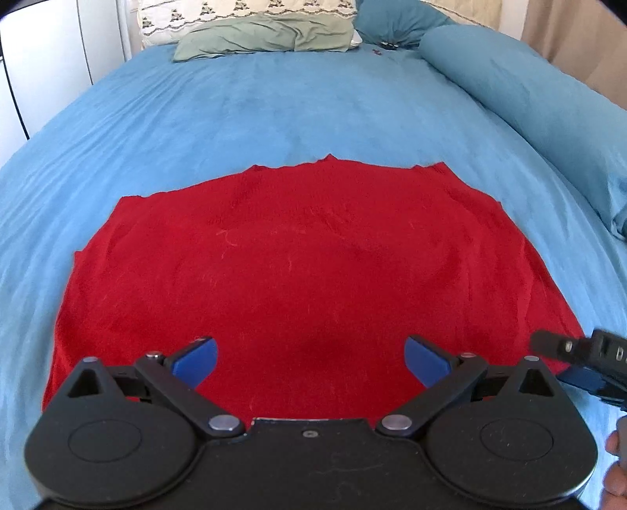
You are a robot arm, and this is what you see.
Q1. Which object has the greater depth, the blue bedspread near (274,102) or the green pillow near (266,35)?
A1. The green pillow

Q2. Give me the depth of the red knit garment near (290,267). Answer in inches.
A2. 8.8 inches

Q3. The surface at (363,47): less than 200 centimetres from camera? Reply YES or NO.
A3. YES

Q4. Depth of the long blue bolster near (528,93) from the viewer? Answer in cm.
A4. 37.1 centimetres

